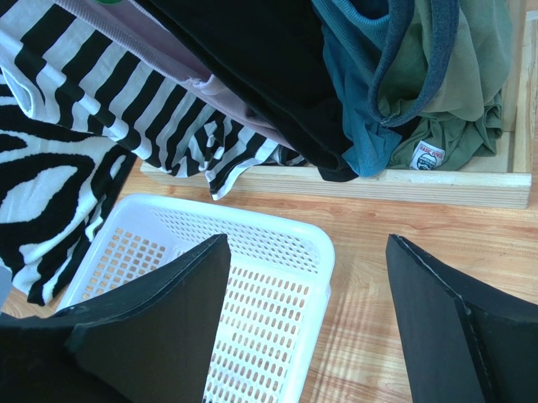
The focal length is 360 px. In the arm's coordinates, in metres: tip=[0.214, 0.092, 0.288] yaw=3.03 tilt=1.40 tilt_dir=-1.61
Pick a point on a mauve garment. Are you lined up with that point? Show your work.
Mauve garment: at (122, 20)
Going straight down, the gripper lands at: (413, 335)
Offset right in the image: about -0.129 m
Offset up in the image: about 0.177 m
Image right, in the arm's axes = (cos(yaw), sin(yaw)) = (cos(3.03), sin(3.03)) = (-0.994, 0.111)
Image up, in the arm's axes = (-sin(yaw), cos(yaw)) = (-0.111, -0.994)
Move = offset right * image right + offset up * image up = -0.129 * (-0.994, 0.111) + 0.177 * (-0.111, -0.994) = (0.109, -0.190) m
New position = tip + move = (0.214, 0.092) + (0.109, -0.190) = (0.323, -0.098) m
Length of the move = sqrt(0.109^2 + (-0.190)^2) = 0.219 m
Lined up (within 0.02 m)? 0.219 >= 0.02, so no
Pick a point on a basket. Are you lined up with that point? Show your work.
Basket: at (157, 225)
Going straight down, the gripper lands at: (413, 335)
Offset right in the image: about -0.336 m
Offset up in the image: about 0.162 m
Image right, in the arm's axes = (cos(yaw), sin(yaw)) = (cos(3.03), sin(3.03)) = (-0.994, 0.111)
Image up, in the arm's axes = (-sin(yaw), cos(yaw)) = (-0.111, -0.994)
Move = offset right * image right + offset up * image up = -0.336 * (-0.994, 0.111) + 0.162 * (-0.111, -0.994) = (0.316, -0.198) m
New position = tip + move = (0.214, 0.092) + (0.316, -0.198) = (0.530, -0.106) m
Length of the move = sqrt(0.316^2 + (-0.198)^2) = 0.373 m
Lined up (within 0.02 m)? 0.373 >= 0.02, so no
